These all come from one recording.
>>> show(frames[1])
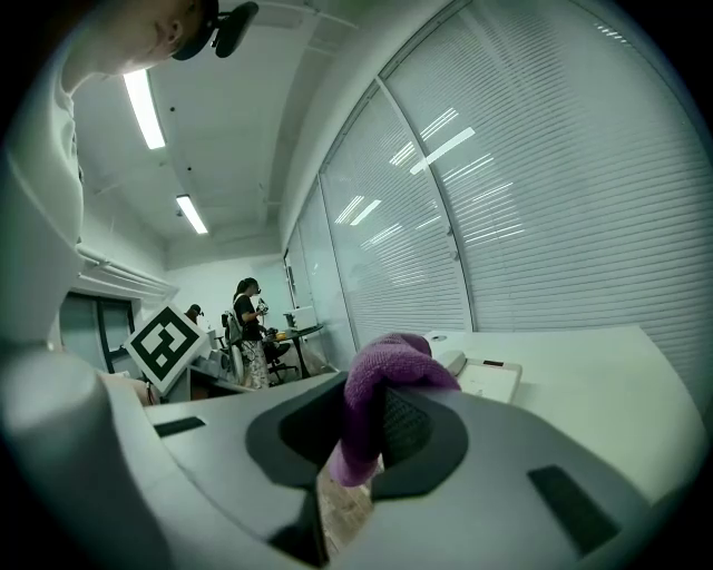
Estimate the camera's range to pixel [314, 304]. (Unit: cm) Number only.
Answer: 247.7
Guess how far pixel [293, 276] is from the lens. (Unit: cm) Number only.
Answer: 352.6
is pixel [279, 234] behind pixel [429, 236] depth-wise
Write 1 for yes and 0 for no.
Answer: 1
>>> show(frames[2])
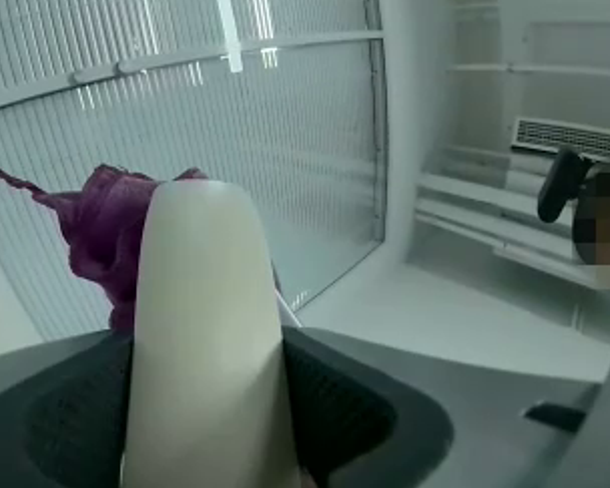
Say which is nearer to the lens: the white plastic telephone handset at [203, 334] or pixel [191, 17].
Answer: white plastic telephone handset at [203, 334]
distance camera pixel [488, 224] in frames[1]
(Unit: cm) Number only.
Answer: 50.7
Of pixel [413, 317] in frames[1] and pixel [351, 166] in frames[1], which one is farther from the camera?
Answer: pixel [351, 166] in frames[1]
